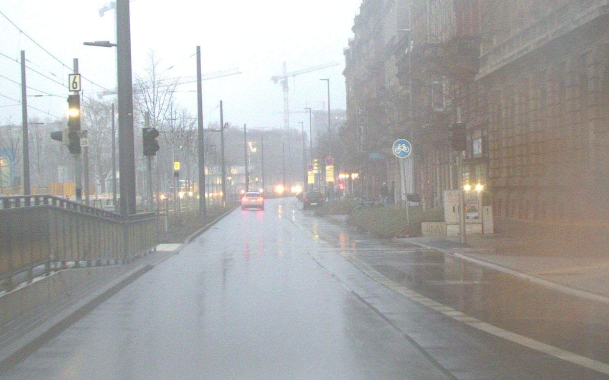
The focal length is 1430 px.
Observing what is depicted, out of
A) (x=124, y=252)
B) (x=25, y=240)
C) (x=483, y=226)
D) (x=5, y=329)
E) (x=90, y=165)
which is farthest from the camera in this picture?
(x=483, y=226)

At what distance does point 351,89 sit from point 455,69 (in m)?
3.41

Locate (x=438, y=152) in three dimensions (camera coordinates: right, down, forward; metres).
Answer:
(4.28, -1.18, 45.94)

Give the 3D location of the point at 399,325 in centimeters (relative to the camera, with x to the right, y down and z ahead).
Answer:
(305, 436, 4606)

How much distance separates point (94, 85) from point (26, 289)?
17.4m

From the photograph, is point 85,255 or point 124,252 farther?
point 124,252

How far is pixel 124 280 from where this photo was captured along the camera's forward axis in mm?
21167

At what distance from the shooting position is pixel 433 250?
150 ft

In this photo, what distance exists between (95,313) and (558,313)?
20.6 ft

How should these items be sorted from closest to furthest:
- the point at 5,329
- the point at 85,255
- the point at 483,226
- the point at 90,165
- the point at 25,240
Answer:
the point at 5,329 → the point at 25,240 → the point at 85,255 → the point at 90,165 → the point at 483,226

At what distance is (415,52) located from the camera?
1818 inches

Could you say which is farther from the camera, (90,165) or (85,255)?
(90,165)

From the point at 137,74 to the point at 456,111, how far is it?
52.3 feet

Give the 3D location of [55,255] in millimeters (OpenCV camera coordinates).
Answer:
(-3108, 810, 17833)

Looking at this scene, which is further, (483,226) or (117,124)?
(483,226)

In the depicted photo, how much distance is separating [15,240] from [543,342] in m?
5.57

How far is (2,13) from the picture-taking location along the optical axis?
14384 millimetres

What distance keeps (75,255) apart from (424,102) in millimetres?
27437

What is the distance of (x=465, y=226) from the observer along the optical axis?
45.2m

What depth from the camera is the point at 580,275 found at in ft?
75.3

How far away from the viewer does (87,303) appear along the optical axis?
16779 mm

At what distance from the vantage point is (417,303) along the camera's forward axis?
4614 cm

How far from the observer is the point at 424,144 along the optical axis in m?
45.8
